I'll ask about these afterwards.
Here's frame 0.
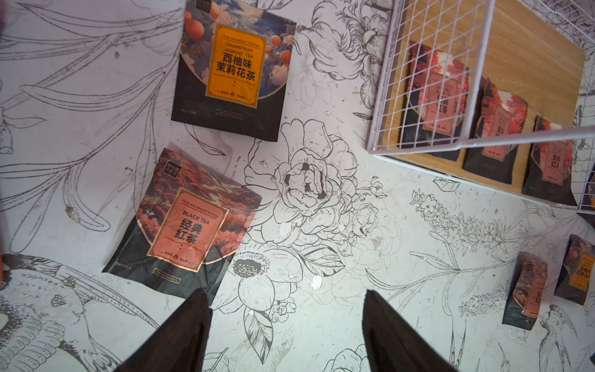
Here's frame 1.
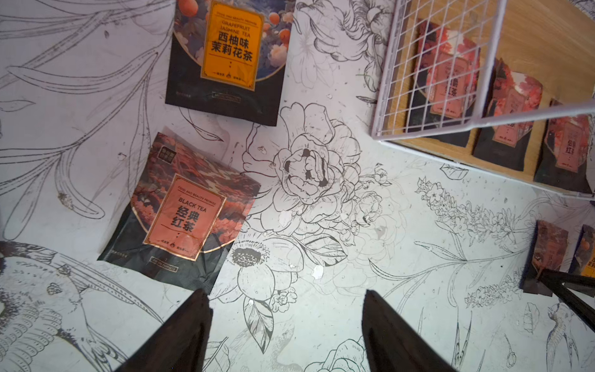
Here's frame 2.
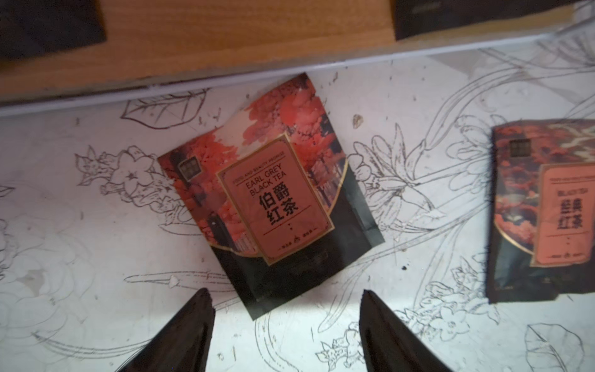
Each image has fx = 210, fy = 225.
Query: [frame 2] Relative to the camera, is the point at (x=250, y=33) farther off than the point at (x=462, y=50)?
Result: No.
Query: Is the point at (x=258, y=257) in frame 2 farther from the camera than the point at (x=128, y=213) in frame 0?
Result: No.
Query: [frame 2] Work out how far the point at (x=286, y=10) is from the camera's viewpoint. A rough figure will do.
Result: About 3 inches.
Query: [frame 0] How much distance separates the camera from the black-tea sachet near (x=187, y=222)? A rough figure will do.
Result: About 6 inches.
